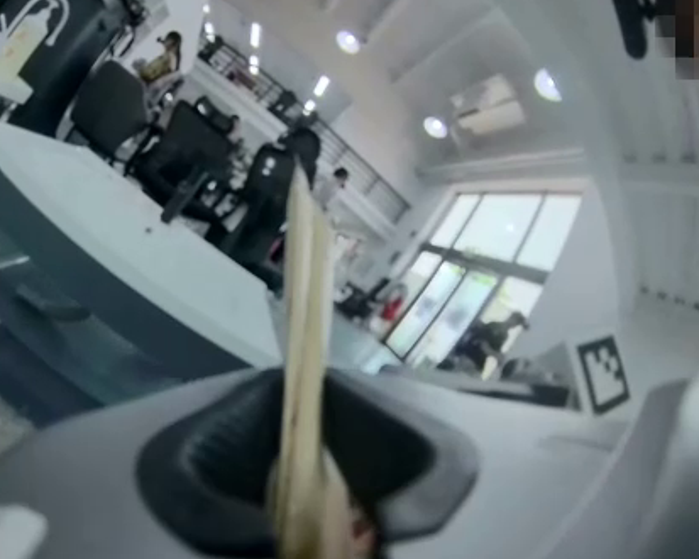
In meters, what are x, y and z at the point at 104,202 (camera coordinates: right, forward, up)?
(-0.508, 0.366, 0.147)

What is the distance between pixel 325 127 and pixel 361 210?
2.153m

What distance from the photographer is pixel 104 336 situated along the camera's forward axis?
18.94 inches

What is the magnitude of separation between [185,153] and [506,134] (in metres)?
5.883

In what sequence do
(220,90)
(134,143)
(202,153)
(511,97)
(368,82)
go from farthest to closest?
(368,82)
(220,90)
(511,97)
(202,153)
(134,143)

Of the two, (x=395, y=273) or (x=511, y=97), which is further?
(x=395, y=273)

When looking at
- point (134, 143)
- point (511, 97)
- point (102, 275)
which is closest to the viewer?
point (102, 275)

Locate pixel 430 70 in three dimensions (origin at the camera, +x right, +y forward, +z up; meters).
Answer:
(2.055, 4.643, 4.626)

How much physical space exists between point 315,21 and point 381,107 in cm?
271.5

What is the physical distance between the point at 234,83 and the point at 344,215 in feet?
13.750

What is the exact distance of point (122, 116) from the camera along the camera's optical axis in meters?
0.756

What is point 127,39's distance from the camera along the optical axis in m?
0.673

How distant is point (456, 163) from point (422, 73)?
2271mm

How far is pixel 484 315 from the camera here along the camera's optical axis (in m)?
4.131

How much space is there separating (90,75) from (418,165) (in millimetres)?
6857

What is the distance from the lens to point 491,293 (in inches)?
166.95

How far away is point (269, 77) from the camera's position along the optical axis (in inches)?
182.44

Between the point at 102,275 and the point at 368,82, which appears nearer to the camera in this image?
the point at 102,275

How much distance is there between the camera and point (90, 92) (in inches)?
24.91

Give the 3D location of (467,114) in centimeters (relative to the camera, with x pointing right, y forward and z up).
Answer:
(244.7, 426.1, 311.1)

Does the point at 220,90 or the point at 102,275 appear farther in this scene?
the point at 220,90

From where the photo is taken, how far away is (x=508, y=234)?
4.499 metres

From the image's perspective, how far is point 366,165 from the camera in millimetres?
5872
